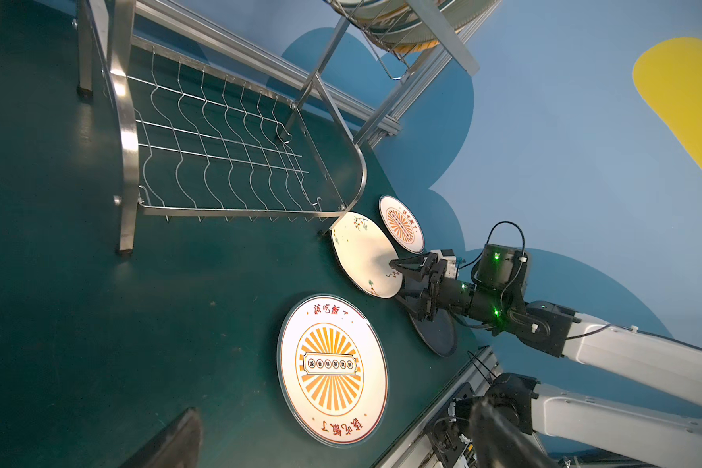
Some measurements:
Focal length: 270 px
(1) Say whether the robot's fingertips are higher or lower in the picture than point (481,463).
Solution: higher
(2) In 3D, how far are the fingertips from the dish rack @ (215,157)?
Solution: 16.7 inches
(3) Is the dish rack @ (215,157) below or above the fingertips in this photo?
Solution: above
